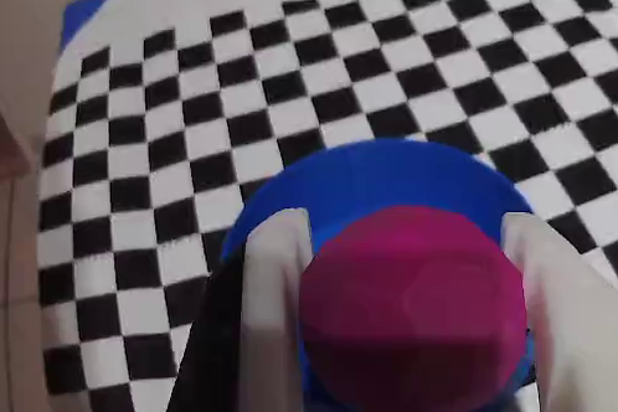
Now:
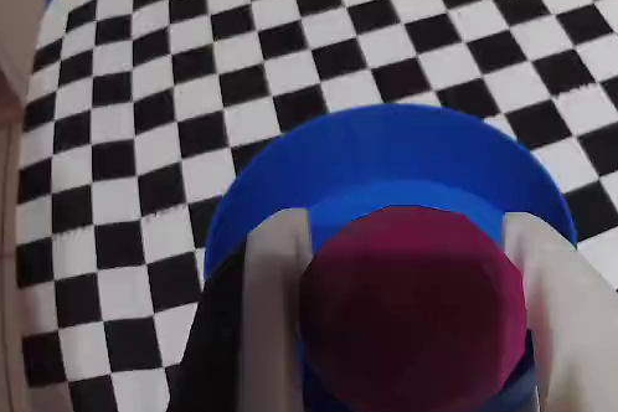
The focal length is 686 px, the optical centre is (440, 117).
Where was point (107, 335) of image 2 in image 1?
[126, 348]
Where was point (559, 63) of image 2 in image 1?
[537, 106]
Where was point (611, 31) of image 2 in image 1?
[585, 75]
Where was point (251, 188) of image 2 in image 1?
[260, 214]
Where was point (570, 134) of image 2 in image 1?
[548, 169]
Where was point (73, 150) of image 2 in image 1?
[92, 185]
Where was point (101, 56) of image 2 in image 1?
[115, 100]
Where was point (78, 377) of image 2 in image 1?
[98, 386]
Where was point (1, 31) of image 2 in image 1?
[2, 79]
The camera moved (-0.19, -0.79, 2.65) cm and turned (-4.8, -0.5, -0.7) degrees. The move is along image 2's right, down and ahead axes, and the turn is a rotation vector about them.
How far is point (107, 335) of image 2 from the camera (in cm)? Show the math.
Same point in image 1: (126, 348)
Lens distortion: too large to triangulate
Estimated depth ≈ 19.9 cm
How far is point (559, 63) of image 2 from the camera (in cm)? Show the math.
Same point in image 1: (537, 106)
Lens distortion: small
Corrected for the turn = (537, 106) rotated by (4.8, 0.5, 0.7) degrees = (544, 49)
Parallax in x = 544 − 559 = -15 px
Pixels from centre = 544 − 440 = 104 px
Depth = (focal length × move right − pixels from centre × move ahead) / parallax = (686 × (-0.19) − 104 × 2.65) / (-15) = (-130.34 − 275.6) / (-15) = -405.94 / (-15) = 27.1 cm
